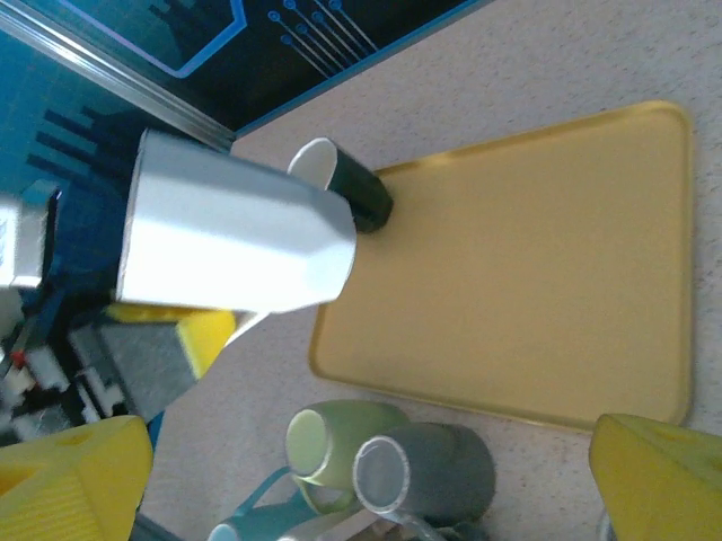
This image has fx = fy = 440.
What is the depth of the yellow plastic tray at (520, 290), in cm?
43.0
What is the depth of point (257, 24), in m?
0.673
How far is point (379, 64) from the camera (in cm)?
64.8
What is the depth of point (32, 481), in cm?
6.5
